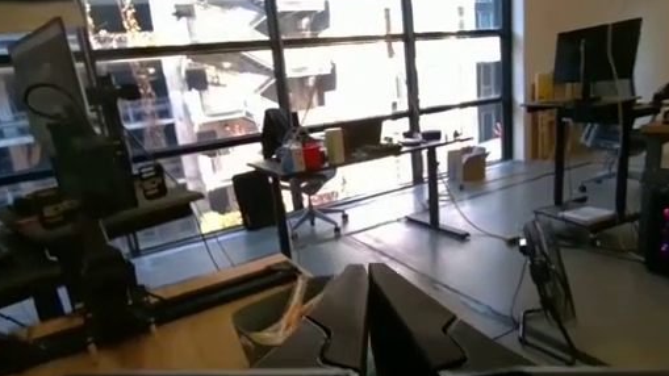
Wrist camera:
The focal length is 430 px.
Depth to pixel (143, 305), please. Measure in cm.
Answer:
Approx. 83.4 centimetres.
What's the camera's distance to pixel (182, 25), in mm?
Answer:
Approx. 3644 millimetres.
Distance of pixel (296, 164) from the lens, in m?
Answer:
Approx. 2.610 metres.
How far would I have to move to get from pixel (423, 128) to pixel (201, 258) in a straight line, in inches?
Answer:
Approx. 116.0 inches.
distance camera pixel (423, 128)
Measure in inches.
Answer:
Approx. 198.1 inches.
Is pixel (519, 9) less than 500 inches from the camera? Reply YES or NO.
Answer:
YES.
